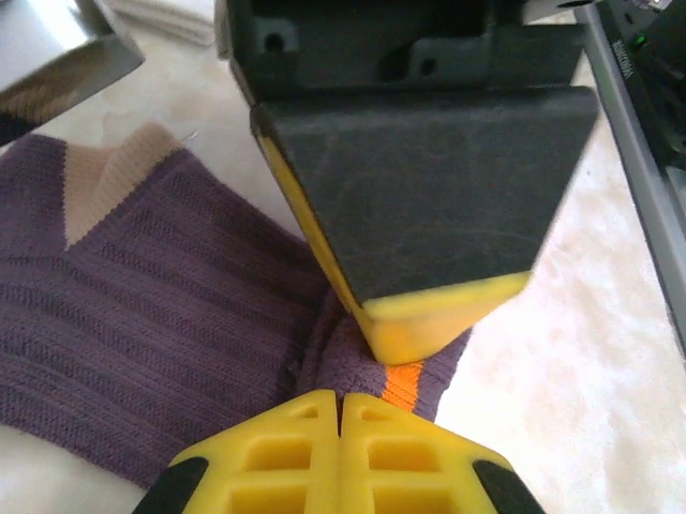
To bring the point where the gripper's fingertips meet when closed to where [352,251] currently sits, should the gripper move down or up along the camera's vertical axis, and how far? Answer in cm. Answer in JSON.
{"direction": "up", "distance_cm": 3.6}

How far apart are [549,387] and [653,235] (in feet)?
0.386

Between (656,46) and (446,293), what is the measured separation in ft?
1.047

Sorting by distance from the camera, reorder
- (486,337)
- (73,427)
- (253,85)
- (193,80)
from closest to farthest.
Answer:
1. (253,85)
2. (73,427)
3. (486,337)
4. (193,80)

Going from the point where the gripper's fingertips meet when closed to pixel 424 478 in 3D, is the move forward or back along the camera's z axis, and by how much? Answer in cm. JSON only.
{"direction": "back", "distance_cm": 3.5}

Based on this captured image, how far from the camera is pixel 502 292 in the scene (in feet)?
0.258

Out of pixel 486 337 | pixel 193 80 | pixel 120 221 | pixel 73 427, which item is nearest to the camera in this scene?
pixel 73 427

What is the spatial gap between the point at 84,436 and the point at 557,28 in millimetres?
129

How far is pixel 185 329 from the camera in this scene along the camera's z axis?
11.7 cm

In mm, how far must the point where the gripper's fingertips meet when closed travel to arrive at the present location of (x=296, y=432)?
24

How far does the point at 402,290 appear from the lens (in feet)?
0.241

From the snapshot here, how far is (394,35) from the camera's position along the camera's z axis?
63 millimetres

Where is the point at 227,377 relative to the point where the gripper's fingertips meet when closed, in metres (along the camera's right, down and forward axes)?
(-0.030, -0.003, 0.019)

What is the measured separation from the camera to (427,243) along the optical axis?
7.1 centimetres

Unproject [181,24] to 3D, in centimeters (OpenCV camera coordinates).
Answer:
(-7.0, -10.7, 18.8)

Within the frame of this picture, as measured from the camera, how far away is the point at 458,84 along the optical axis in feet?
0.219

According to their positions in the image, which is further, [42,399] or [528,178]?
[42,399]

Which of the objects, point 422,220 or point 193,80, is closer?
point 422,220

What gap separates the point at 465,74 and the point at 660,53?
30.8cm

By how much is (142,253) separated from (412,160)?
0.092 metres

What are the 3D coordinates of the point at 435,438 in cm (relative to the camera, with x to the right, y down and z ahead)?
(1.7, 2.9, 6.9)

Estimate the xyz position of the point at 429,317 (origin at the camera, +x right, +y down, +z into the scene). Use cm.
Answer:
(1.7, 1.1, 7.9)

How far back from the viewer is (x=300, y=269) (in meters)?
0.134

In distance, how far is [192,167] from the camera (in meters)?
0.139

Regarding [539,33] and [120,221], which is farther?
[120,221]

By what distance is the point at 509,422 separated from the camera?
0.137 meters

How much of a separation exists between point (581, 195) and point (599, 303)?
0.063 m
